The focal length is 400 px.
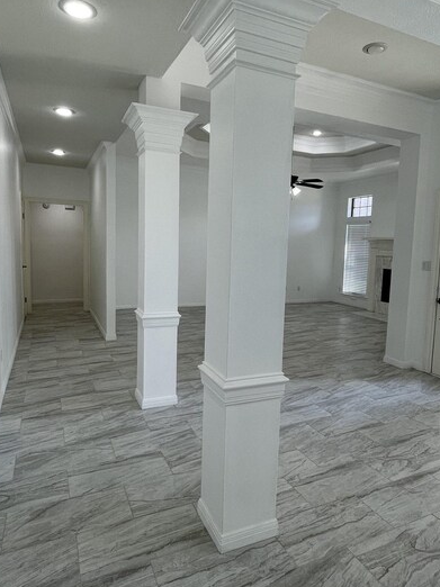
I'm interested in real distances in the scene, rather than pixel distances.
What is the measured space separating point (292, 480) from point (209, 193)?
179cm

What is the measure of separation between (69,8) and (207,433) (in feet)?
7.88

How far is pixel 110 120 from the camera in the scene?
14.4ft

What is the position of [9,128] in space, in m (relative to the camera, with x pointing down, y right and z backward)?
(-1.75, -2.22, -4.27)

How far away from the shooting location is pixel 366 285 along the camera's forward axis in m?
8.91

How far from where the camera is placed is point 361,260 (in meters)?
9.19

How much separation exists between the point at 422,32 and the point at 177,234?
2153 mm

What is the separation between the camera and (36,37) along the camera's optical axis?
2.57m

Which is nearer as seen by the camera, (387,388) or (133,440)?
(133,440)

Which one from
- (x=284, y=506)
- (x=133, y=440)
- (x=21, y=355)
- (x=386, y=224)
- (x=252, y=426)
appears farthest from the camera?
(x=386, y=224)

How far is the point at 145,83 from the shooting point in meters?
3.08

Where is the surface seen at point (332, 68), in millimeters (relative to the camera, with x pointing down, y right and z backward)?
(-2024, 1016, -3473)

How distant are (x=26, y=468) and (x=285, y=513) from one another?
162 centimetres

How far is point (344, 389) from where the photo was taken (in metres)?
3.95

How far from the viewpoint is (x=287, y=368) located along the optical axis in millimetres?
4692

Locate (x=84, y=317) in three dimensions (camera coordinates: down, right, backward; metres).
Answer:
(0.44, -2.48, -7.44)

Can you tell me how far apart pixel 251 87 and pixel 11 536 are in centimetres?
235

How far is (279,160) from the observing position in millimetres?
1695

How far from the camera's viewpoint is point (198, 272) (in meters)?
8.68

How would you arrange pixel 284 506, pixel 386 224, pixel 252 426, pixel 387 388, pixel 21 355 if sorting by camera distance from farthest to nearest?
pixel 386 224, pixel 21 355, pixel 387 388, pixel 284 506, pixel 252 426

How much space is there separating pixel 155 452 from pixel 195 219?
21.2 ft

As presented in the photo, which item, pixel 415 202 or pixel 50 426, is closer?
pixel 50 426

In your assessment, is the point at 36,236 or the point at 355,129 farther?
the point at 36,236
